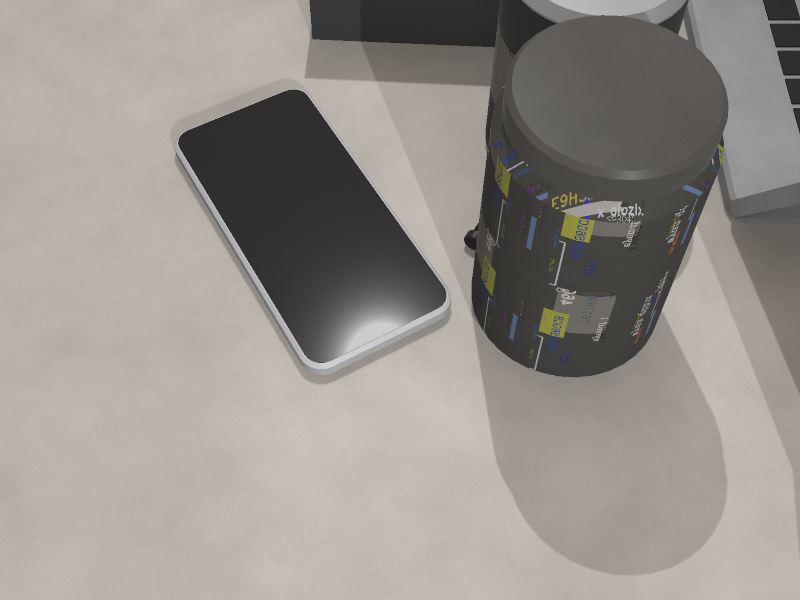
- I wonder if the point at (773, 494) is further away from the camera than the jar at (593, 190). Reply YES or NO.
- YES.
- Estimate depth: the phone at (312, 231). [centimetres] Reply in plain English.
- The estimated depth of the phone at (312, 231) from the camera is 47.0 cm.
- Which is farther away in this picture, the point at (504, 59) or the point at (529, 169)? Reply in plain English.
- Of the point at (504, 59) and the point at (529, 169), the one farther from the camera is the point at (504, 59).
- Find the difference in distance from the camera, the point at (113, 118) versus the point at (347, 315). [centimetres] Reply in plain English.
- Subtracting the depth of the point at (347, 315) from that of the point at (113, 118) gives 6.9 cm.
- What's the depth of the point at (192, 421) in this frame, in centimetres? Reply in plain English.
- The distance from the camera to the point at (192, 421) comes out to 42.9 cm.
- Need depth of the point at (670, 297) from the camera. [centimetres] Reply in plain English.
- Looking through the camera, the point at (670, 297) is about 46.3 cm away.
